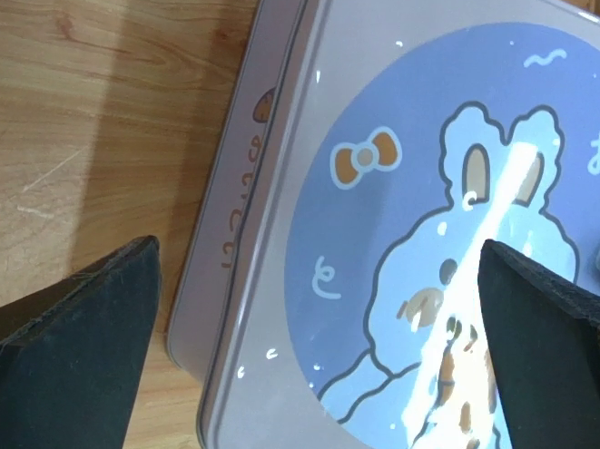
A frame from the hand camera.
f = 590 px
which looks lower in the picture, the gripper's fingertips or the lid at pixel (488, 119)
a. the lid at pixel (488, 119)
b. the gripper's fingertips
b
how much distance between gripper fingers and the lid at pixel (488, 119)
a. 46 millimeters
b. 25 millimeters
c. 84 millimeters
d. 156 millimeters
c
